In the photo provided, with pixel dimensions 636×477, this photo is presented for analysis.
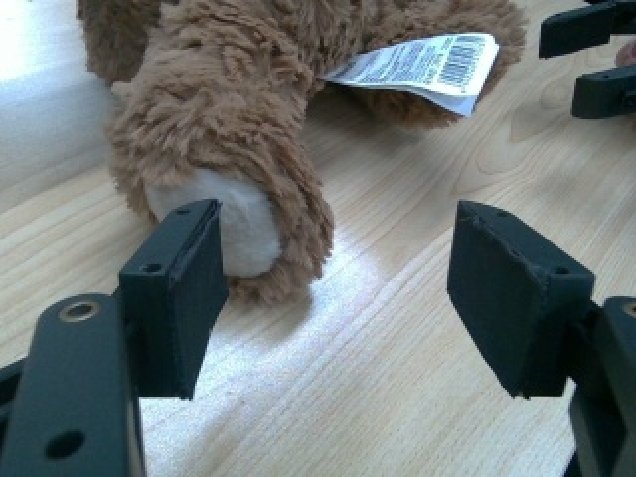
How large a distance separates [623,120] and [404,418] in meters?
0.28

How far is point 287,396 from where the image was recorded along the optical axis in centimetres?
14.9

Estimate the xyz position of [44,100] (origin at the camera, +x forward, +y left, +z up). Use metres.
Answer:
(0.214, 0.138, 0.070)

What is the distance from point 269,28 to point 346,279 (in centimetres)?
10.7

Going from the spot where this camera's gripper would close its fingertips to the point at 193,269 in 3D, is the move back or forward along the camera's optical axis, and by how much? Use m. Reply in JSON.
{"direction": "back", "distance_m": 0.025}

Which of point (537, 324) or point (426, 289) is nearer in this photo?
point (537, 324)

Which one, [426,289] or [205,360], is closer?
[205,360]

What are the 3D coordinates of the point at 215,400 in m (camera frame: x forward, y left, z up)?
(0.143, 0.034, -0.054)

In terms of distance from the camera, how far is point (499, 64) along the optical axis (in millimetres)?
229

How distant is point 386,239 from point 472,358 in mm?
63

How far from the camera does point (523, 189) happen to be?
0.24m

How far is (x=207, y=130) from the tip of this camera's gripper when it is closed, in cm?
6.2

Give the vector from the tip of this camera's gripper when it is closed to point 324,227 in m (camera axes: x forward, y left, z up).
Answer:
(0.057, 0.000, 0.000)

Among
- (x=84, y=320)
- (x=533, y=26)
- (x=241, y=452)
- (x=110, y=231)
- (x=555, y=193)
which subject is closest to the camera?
(x=84, y=320)

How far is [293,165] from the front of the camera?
152 millimetres

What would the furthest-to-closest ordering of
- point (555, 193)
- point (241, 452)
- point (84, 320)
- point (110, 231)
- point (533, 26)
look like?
point (533, 26) → point (555, 193) → point (110, 231) → point (241, 452) → point (84, 320)

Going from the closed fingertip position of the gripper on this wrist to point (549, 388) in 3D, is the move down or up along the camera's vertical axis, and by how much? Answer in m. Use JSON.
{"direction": "down", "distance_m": 0.032}

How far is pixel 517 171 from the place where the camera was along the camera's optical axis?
0.25 metres

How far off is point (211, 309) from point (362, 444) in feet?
0.27

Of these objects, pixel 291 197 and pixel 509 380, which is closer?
pixel 509 380

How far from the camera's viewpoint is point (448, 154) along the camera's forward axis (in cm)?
24.7

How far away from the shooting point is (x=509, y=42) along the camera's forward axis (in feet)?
0.76

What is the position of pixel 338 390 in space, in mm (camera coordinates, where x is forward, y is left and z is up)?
(153, -7, -54)

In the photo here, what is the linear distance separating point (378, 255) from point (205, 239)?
4.51 inches

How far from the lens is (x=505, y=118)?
0.28m

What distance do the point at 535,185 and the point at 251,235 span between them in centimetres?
17.4

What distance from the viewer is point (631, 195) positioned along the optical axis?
0.830 ft
